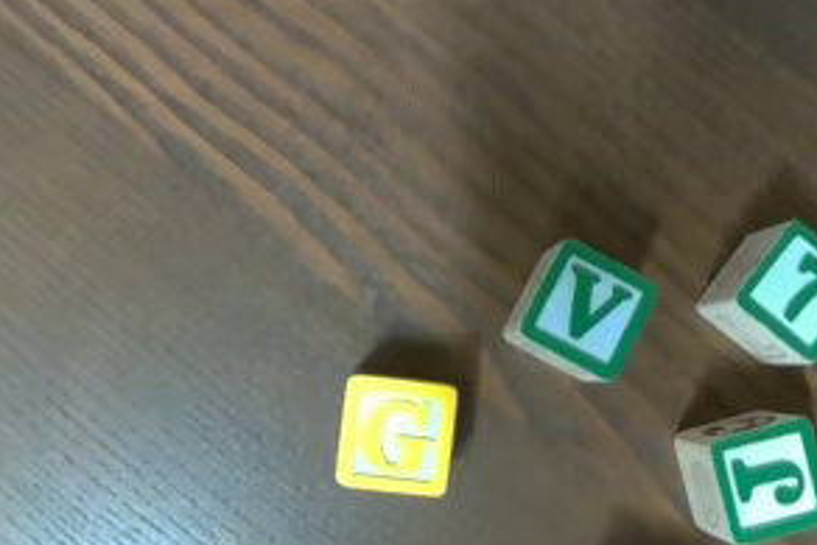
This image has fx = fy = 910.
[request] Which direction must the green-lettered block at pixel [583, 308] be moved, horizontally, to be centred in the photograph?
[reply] left
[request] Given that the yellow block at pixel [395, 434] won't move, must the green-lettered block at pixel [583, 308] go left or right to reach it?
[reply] left
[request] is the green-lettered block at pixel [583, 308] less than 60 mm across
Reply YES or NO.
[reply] YES
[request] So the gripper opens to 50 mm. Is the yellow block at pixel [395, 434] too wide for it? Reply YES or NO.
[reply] NO
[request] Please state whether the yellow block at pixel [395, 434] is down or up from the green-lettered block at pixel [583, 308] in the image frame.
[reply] down
